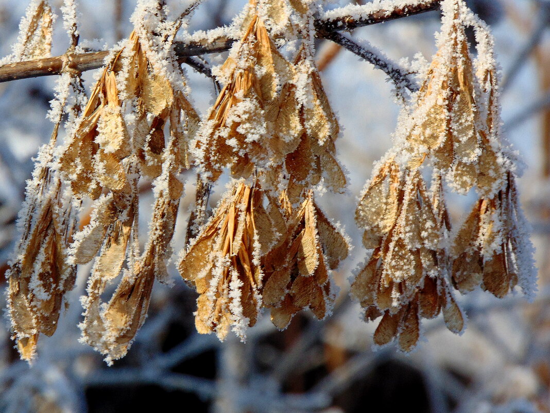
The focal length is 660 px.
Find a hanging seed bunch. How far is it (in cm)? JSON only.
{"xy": [124, 194], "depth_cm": 23.5}
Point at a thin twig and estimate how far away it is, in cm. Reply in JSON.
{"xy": [376, 61], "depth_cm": 25.8}
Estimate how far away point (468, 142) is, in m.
0.233
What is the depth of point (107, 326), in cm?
25.7
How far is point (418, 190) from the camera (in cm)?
25.5
